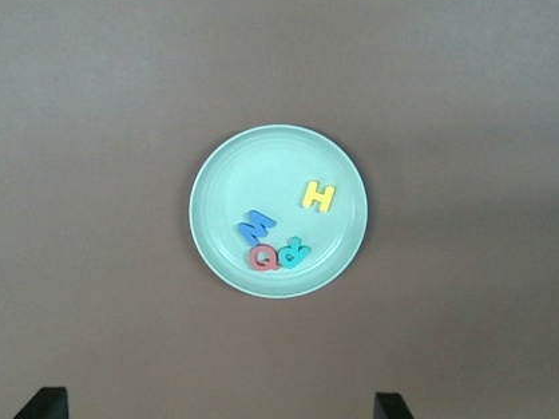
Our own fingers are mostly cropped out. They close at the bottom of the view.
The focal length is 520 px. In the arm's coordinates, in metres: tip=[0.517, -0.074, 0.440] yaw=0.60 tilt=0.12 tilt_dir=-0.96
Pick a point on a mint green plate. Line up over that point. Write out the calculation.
Mint green plate: at (261, 169)
Where the gripper would land: (245, 194)
Offset right in the picture ≈ 0.018 m
Offset up in the picture ≈ 0.029 m
Picture right, in the arm's axes = (cos(yaw), sin(yaw)) = (cos(0.60), sin(0.60)) = (0.825, 0.565)
Picture up, in the arm's axes = (-sin(yaw), cos(yaw)) = (-0.565, 0.825)
Move = offset right × picture right + offset up × picture up = 0.018 × (0.825, 0.565) + 0.029 × (-0.565, 0.825) = (-0.002, 0.034) m
New position = tip + move = (0.517, -0.074) + (-0.002, 0.034) = (0.515, -0.040) m
Length of the move = √((-0.002)² + 0.034²) = 0.034 m
Lined up before moving (within 0.02 m)? 0.034 ≥ 0.02, so no
